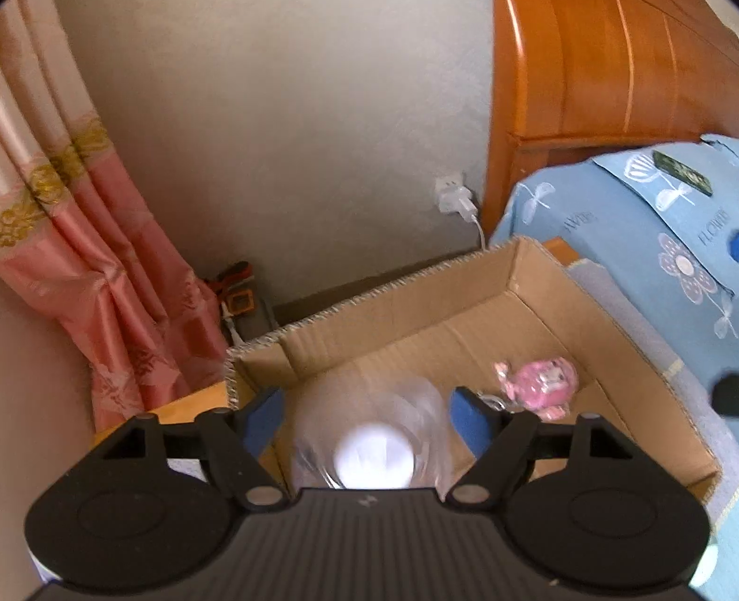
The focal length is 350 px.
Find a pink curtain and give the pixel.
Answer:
[66, 257]

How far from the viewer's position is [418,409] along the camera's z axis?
0.246 m

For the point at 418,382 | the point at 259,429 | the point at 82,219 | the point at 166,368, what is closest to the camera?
the point at 259,429

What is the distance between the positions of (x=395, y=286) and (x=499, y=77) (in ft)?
1.903

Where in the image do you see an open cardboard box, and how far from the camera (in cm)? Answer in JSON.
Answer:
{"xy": [466, 295], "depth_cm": 28.7}

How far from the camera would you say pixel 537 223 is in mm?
622

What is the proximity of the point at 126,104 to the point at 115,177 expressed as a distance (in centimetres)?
21.9

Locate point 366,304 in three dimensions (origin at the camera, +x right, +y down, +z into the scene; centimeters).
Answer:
(-0.2, 0.3, 24.3)

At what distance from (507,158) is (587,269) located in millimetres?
408

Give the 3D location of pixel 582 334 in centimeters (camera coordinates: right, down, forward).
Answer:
(16.4, 2.5, 23.4)

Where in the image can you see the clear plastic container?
(372,441)

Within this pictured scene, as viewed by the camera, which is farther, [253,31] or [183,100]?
[183,100]

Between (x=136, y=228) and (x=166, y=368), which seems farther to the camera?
(x=166, y=368)

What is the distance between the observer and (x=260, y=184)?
27.51 inches

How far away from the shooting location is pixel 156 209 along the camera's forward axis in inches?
25.32

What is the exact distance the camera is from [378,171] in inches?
30.31

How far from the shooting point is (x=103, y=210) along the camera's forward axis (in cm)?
36.9

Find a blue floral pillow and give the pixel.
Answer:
[700, 218]

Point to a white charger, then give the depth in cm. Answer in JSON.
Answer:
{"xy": [454, 196], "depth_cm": 85.3}

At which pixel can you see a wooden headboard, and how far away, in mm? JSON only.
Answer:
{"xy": [607, 69], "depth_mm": 504}

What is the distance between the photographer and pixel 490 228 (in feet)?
2.662

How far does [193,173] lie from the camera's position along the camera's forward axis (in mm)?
625

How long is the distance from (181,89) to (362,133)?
1.274 ft
